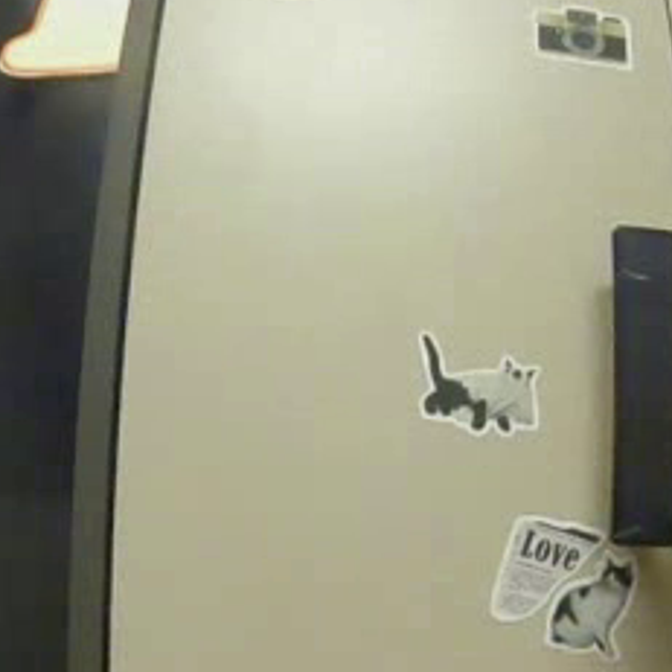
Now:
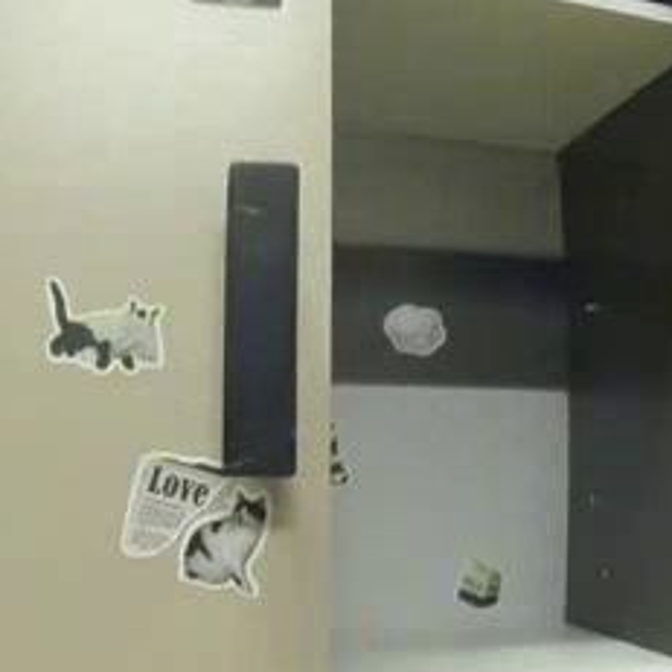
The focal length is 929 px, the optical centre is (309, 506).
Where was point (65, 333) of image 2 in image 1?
[440, 390]
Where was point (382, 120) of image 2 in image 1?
hidden
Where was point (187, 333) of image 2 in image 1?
[564, 396]
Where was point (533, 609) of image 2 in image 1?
out of view
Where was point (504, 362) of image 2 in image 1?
out of view
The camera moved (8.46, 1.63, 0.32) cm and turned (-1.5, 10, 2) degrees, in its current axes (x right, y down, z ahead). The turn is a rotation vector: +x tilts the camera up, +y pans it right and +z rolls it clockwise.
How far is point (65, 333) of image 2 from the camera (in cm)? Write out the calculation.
In image 1: (440, 390)
Lens distortion: too large to triangulate
Depth by eye ≈ 36.2 cm
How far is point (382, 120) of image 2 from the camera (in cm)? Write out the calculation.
In image 1: hidden, so can't triangulate
Depth by eye ≈ 61.5 cm
